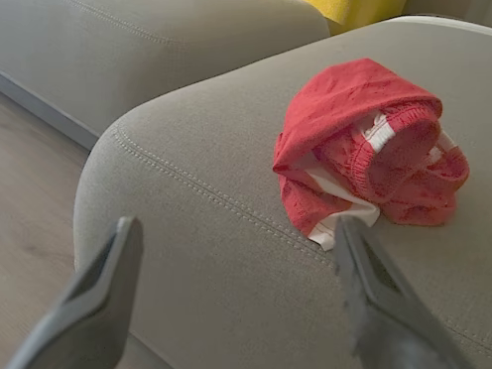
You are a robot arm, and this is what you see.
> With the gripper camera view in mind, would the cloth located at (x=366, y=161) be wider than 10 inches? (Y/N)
N
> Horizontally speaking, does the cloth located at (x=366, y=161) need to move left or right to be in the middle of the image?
left
